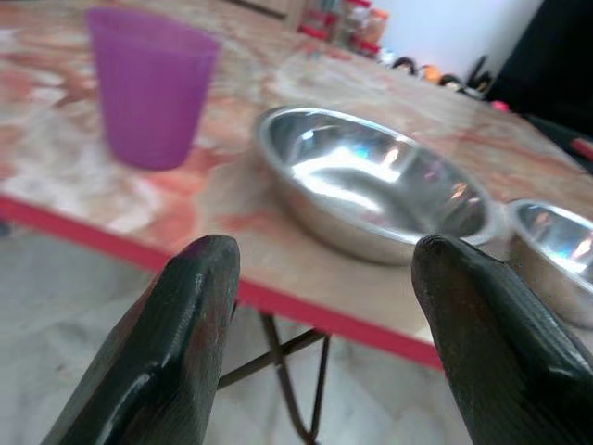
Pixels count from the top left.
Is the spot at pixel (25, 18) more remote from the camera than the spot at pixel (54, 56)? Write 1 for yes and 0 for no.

1

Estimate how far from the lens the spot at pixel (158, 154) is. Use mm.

238 millimetres

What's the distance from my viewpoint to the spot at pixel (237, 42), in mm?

614 millimetres

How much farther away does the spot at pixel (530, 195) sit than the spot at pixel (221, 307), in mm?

372 millimetres

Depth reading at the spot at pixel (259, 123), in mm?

249 millimetres

